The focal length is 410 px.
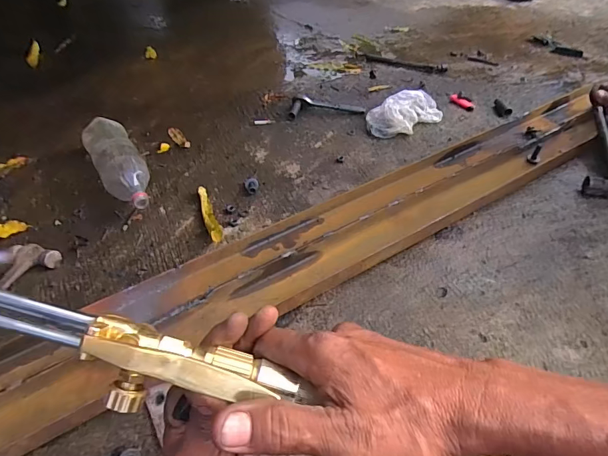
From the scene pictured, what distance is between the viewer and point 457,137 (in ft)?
3.180

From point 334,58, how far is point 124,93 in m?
0.620

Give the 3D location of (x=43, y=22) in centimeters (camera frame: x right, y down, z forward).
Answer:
(-97.5, -77.1, 154.9)

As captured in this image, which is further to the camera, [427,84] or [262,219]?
[427,84]

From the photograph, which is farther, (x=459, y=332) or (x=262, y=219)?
(x=262, y=219)

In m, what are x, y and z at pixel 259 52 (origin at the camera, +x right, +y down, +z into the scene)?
(-0.141, -0.559, 1.316)

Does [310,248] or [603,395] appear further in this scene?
[310,248]

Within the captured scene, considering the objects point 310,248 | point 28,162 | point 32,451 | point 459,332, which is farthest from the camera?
point 28,162

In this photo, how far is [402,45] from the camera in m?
1.326

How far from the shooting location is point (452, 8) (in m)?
1.539

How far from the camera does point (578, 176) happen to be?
0.863m

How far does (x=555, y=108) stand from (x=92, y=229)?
1.085 meters

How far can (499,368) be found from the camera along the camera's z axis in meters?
0.223

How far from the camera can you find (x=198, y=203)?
32.52 inches

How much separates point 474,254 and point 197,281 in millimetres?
486

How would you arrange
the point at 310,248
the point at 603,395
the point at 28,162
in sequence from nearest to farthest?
the point at 603,395
the point at 310,248
the point at 28,162

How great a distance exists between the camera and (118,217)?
0.798 metres

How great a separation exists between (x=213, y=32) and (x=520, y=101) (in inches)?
39.94

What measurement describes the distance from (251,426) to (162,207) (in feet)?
2.239

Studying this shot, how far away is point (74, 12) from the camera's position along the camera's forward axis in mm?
1555

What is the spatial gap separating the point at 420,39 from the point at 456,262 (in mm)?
947

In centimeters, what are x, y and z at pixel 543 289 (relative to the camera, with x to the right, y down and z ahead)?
(39.5, 10.2, 68.3)

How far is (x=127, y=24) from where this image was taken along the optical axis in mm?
1484
